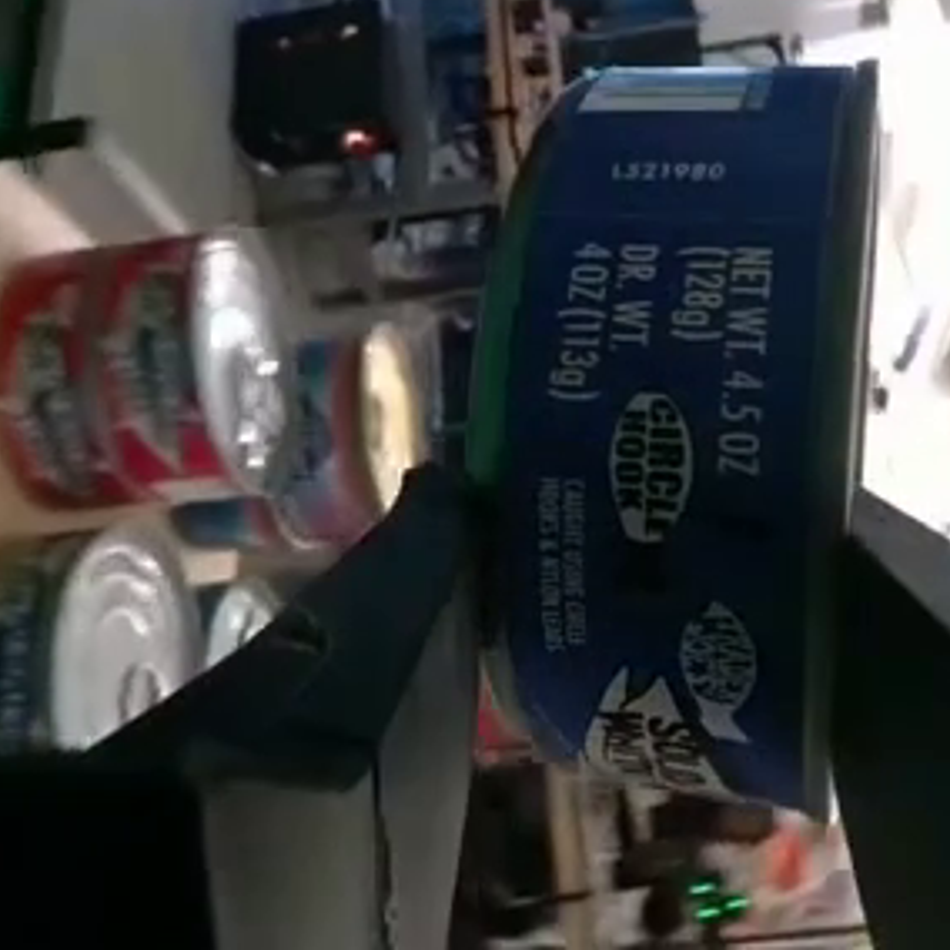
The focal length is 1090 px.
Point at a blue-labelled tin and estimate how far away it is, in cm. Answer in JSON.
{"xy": [667, 403], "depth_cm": 9.4}
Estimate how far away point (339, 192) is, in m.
3.541
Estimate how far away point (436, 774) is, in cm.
7.6
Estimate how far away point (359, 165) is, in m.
3.517
